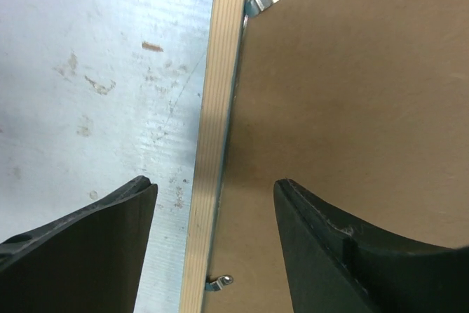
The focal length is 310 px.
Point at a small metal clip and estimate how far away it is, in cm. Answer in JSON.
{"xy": [214, 286], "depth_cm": 21.2}
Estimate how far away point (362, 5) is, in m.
0.15
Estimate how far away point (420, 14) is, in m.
0.15
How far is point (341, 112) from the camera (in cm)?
16.5
